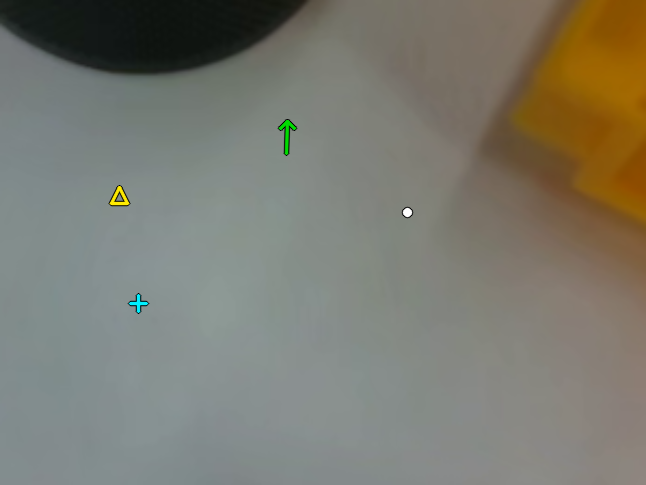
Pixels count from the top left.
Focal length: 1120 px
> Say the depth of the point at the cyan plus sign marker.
The camera is 7.9 inches from the point at the cyan plus sign marker.
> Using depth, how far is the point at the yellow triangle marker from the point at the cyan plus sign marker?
It's about 0.8 inches.
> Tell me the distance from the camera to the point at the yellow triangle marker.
Its depth is about 8.0 inches.
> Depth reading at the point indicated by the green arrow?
Roughly 8.3 inches from the viewpoint.
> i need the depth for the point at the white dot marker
Around 8.2 inches.
